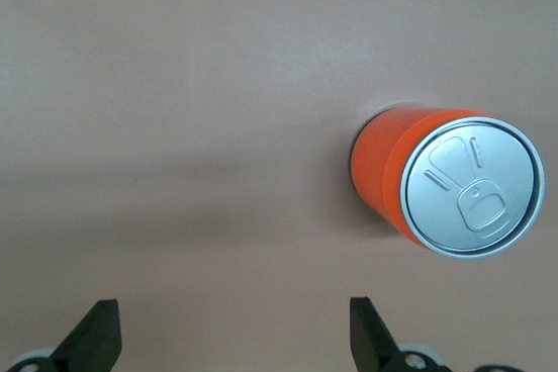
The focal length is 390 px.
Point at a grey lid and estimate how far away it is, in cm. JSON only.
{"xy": [473, 177], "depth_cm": 43.7}
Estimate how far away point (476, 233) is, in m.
0.451
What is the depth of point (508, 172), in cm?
43.6
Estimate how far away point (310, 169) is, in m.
0.642
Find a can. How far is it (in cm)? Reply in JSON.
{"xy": [453, 177], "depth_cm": 43.8}
